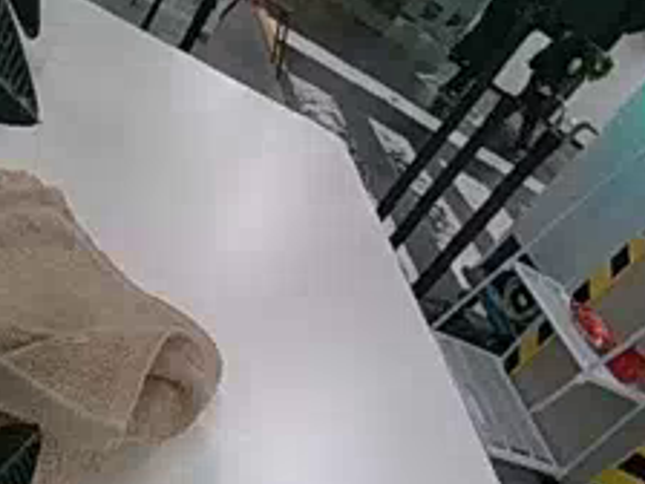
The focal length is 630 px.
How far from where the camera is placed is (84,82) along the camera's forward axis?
1.965 feet

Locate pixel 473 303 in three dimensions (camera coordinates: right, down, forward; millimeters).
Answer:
(676, 282, 2863)

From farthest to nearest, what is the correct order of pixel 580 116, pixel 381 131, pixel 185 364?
pixel 580 116
pixel 381 131
pixel 185 364

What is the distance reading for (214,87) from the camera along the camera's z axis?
0.803 metres

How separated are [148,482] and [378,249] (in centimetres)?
44.3

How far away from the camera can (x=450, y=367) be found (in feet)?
7.494

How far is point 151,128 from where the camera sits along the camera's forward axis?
1.989 ft

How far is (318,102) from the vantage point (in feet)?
14.655

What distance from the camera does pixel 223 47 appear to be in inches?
163.93

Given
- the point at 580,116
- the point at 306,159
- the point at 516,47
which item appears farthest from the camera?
the point at 580,116

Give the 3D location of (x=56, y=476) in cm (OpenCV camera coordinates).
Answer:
(-11.7, 10.3, 26.2)

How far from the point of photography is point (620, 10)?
1.927 m

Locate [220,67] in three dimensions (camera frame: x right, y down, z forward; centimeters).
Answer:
(-62.8, -105.5, 381.1)

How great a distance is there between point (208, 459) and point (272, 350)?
0.122m

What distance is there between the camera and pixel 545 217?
271.7cm

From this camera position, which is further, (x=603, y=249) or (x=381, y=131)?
(x=381, y=131)

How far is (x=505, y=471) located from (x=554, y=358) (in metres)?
0.535

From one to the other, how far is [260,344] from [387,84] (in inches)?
250.03

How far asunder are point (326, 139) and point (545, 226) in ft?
6.616

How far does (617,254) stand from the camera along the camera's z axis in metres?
2.403

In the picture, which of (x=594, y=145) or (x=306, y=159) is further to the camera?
(x=594, y=145)

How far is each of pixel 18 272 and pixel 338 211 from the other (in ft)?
1.429

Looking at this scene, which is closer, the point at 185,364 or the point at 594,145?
the point at 185,364
